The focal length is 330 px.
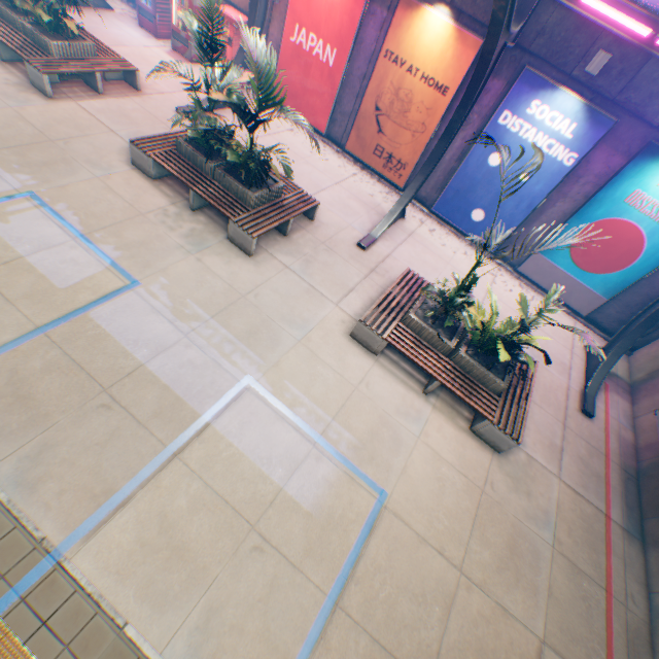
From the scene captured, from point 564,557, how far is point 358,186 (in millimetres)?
11079

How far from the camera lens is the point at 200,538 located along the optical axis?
4.36 metres

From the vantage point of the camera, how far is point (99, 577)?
12.6 feet

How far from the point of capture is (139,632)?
371 centimetres

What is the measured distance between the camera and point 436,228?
38.0 feet

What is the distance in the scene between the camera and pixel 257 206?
7918 mm

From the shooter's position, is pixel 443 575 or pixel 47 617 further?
pixel 443 575

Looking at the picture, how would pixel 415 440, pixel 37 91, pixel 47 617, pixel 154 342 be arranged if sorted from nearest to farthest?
pixel 47 617 → pixel 154 342 → pixel 415 440 → pixel 37 91

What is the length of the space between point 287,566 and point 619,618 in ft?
19.3

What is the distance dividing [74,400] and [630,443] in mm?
12060

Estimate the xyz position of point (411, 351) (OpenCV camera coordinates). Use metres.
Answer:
(1.68, 0.46, 6.78)

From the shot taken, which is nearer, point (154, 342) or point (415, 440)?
point (154, 342)

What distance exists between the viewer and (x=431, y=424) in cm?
666

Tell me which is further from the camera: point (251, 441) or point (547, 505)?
point (547, 505)

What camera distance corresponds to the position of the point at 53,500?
408 cm

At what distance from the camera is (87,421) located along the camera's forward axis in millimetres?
4691

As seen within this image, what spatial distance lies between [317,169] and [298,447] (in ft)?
30.6

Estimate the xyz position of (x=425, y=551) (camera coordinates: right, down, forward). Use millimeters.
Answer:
(1521, 3507, 5207)

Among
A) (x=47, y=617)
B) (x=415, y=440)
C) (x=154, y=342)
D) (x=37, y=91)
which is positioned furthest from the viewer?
(x=37, y=91)

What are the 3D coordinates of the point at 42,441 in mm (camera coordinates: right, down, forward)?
(-3821, 1489, 4391)

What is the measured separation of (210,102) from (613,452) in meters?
12.4

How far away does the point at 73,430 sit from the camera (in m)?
4.57

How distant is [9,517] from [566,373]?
1172 centimetres
